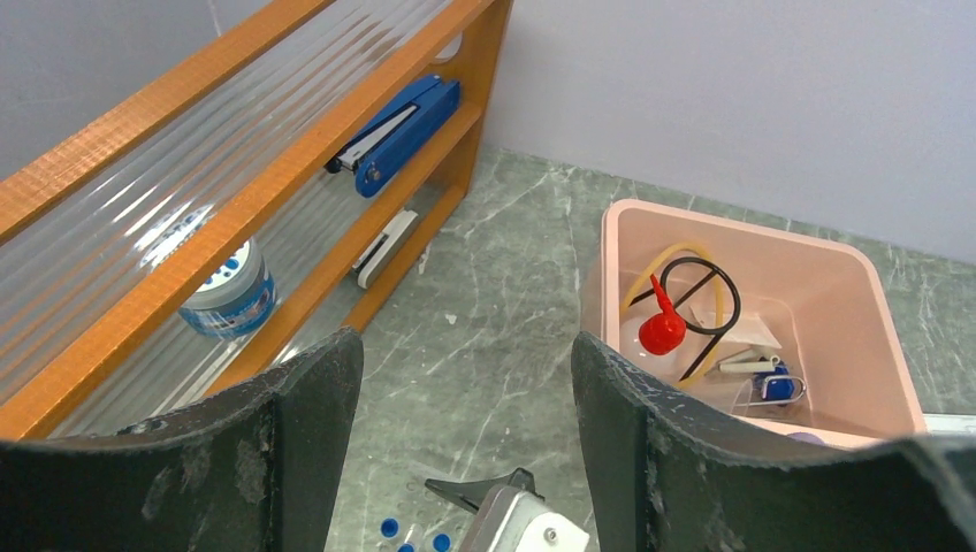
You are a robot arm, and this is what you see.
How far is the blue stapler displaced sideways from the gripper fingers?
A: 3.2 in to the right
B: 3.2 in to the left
B
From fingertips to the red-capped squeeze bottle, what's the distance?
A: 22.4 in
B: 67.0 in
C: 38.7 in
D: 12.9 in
D
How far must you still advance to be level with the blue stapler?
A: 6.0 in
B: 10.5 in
B
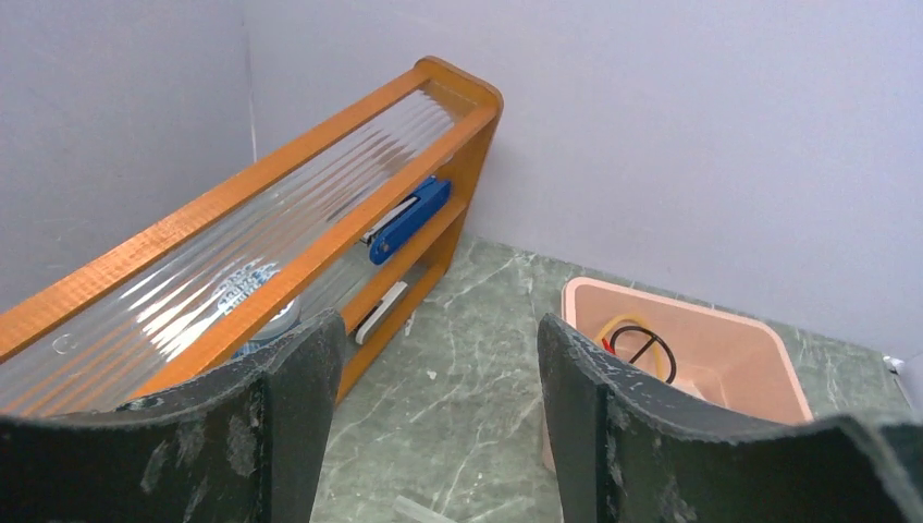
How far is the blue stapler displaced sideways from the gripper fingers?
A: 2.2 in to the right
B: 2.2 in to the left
B
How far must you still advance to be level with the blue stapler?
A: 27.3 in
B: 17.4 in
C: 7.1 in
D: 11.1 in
D
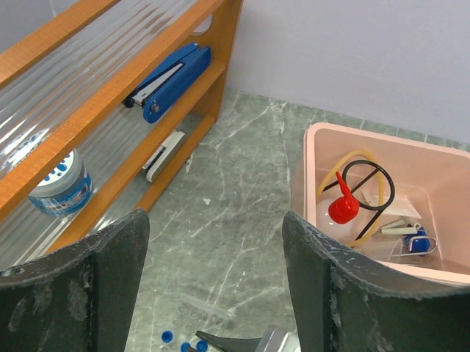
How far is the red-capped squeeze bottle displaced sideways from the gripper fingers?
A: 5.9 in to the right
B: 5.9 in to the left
A
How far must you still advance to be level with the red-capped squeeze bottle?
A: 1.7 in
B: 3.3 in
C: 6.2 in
C
